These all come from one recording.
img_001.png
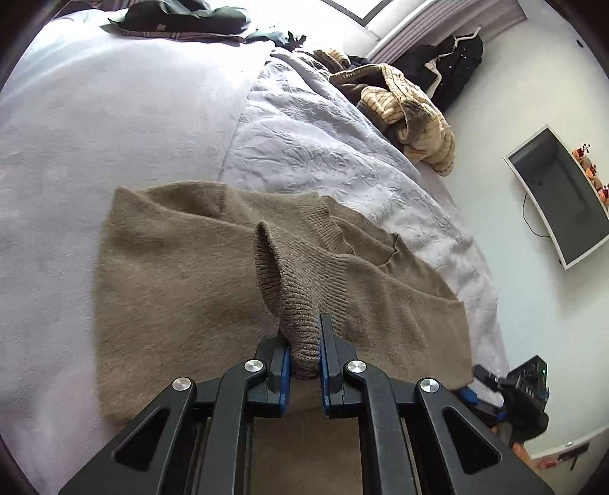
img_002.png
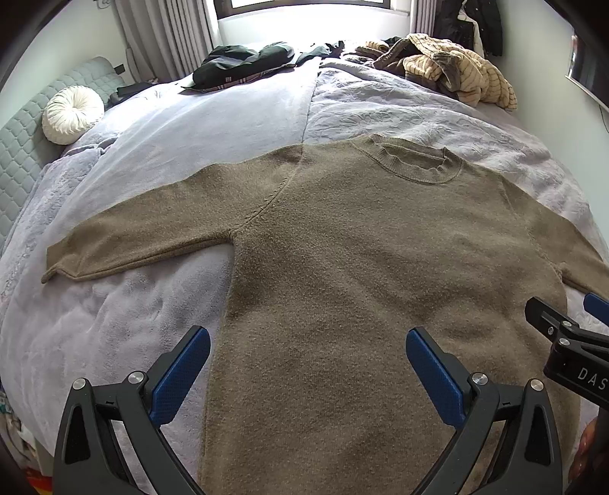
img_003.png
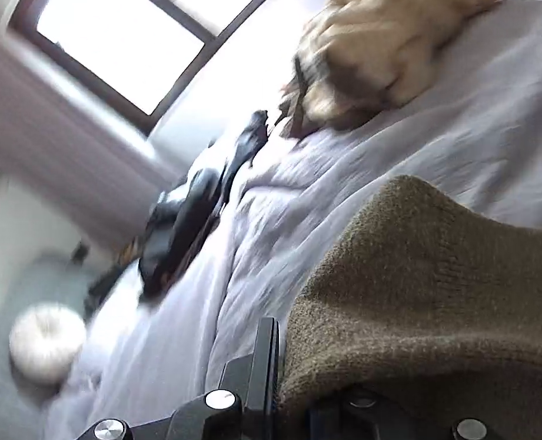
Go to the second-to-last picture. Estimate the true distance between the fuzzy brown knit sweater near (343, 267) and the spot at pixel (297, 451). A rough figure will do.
17 cm

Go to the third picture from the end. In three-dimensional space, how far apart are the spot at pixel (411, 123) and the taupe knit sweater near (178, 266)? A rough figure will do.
58 cm

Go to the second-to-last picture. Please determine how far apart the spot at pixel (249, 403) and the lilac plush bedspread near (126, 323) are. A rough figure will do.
16 cm

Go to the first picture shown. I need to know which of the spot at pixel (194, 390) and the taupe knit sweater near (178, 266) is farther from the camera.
the taupe knit sweater near (178, 266)

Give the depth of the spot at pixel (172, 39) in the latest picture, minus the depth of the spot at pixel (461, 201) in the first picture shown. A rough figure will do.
58 cm

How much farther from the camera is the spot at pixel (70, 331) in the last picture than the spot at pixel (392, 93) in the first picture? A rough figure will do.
86 cm

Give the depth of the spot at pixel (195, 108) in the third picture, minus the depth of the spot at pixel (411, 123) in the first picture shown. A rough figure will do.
142 cm

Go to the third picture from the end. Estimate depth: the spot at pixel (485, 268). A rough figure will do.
50 cm

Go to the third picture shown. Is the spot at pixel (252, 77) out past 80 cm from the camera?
yes

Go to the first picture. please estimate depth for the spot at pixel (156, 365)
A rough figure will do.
10 cm

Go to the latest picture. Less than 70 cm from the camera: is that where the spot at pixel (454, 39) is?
yes

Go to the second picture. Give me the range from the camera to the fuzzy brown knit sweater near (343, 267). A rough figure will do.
22 cm

